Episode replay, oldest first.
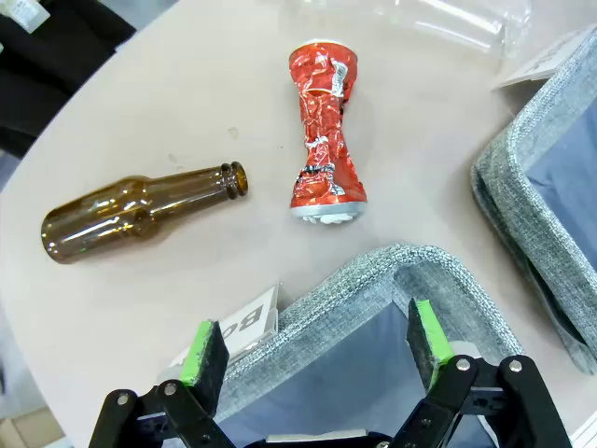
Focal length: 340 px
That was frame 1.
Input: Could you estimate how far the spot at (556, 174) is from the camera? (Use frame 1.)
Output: 22 centimetres
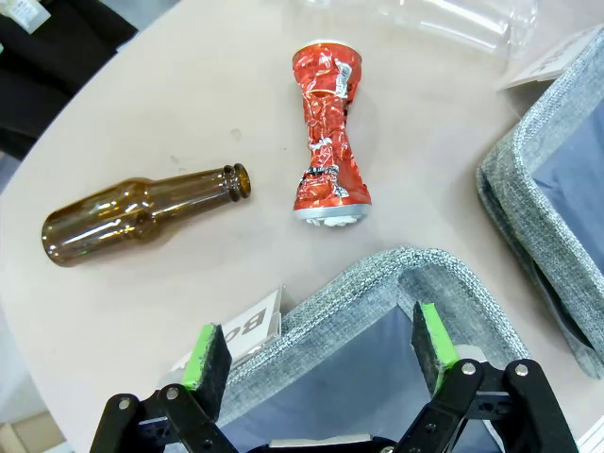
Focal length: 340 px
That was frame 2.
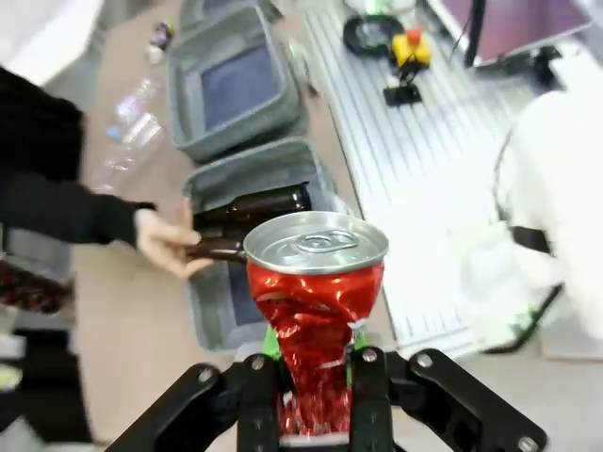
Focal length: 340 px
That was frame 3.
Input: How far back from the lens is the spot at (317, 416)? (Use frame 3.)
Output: 11 centimetres
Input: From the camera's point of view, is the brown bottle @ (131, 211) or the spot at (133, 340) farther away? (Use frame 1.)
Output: The spot at (133, 340)
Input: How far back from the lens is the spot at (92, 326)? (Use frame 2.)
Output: 28 centimetres
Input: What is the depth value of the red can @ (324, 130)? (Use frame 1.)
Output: 21 centimetres
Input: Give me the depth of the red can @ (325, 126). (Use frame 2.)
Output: 21 centimetres
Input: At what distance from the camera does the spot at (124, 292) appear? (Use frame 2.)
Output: 27 centimetres
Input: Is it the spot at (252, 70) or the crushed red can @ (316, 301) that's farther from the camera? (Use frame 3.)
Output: The spot at (252, 70)
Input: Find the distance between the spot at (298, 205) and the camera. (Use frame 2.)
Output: 21 centimetres
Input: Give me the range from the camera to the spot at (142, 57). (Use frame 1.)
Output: 30 centimetres
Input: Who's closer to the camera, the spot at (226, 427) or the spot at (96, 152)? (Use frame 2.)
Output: The spot at (226, 427)
